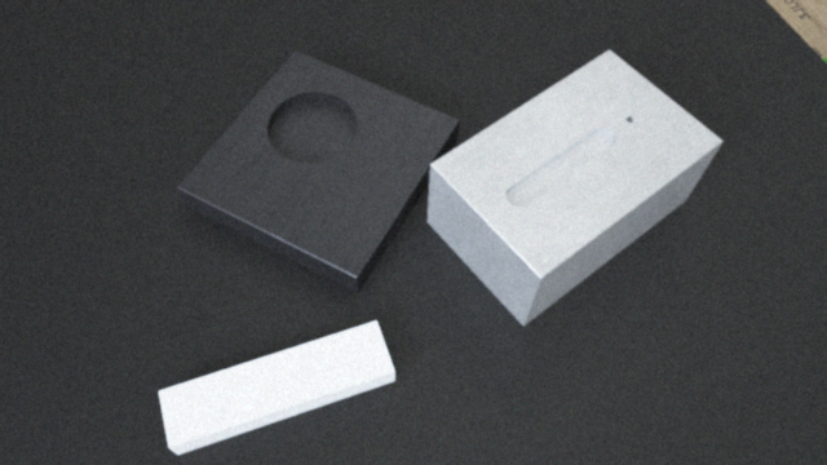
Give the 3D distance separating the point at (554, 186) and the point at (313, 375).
Approx. 15.3cm.
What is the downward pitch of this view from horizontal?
Approx. 60°.
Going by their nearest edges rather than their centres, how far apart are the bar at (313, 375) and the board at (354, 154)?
Approx. 2.5cm.
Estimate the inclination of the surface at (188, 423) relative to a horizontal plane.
Approx. 0°.
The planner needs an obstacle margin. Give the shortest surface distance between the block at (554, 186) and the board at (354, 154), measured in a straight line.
Approx. 1.1cm.
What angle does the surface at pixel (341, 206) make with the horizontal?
Approx. 0°.
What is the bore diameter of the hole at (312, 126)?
Approx. 5.4cm.
